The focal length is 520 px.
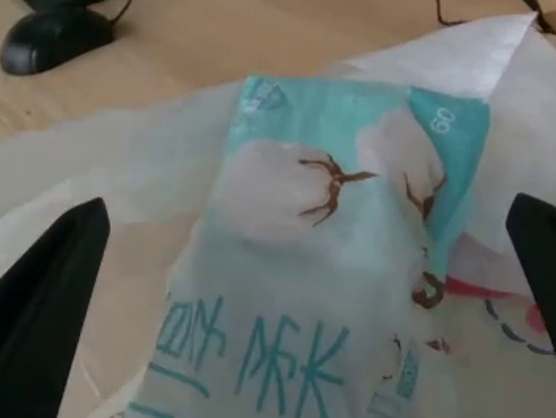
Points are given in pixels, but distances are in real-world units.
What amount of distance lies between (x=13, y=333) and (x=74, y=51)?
0.357 meters

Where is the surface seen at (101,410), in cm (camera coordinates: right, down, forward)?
(-6.2, 7.2, 18.0)

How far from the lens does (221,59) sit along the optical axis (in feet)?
1.217

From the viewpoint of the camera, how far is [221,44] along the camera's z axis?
383 millimetres

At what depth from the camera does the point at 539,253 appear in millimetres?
109

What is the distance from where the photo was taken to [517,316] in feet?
0.651

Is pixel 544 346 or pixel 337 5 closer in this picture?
pixel 544 346

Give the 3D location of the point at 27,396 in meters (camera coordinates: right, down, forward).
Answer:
(-0.039, 0.029, 0.080)

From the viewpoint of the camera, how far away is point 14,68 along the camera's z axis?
1.232 ft

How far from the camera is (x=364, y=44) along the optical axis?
0.369 meters

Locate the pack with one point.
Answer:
(322, 314)

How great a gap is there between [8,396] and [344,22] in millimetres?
372

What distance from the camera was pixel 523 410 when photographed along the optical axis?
172 millimetres

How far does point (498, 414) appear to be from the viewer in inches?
6.75

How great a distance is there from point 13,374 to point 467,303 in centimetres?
17.1

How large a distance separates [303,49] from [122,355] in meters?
0.253
